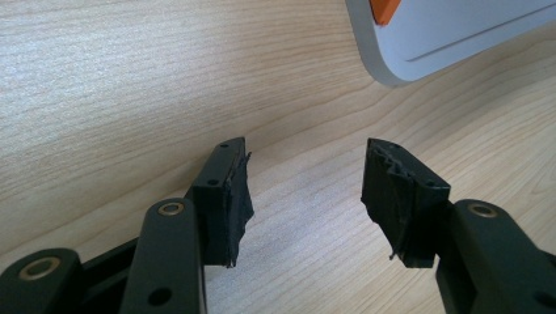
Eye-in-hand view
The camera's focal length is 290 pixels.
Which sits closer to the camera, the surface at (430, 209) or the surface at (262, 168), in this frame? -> The surface at (430, 209) is nearer the lens.
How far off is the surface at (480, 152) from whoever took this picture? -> It's about 19.1 cm away.
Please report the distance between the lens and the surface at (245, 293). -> The camera is 12.1 cm from the surface at (245, 293).
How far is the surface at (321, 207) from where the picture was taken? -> 13.5 cm, roughly.
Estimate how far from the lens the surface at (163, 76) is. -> Somewhere near 10.1 cm.
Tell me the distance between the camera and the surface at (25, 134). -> Around 8.5 cm.
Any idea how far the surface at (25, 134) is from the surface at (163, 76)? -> I'd say 4.4 cm.
